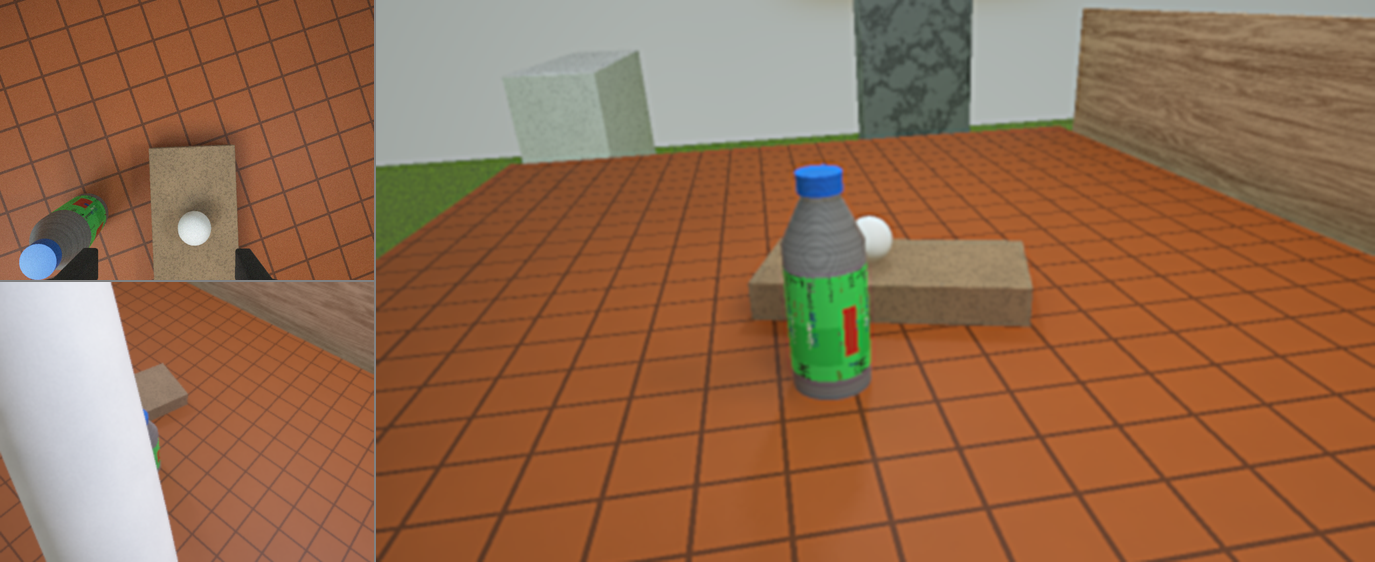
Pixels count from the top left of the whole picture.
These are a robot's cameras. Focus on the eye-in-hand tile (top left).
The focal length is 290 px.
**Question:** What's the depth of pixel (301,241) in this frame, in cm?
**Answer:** 41.7

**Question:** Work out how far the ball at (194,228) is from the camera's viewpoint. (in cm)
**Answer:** 33.1

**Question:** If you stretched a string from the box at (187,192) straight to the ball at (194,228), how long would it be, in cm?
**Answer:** 5.2

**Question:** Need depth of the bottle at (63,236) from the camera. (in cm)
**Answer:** 26.9

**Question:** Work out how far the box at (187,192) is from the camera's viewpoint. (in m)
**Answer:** 0.369

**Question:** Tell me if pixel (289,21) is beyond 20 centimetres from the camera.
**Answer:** Yes

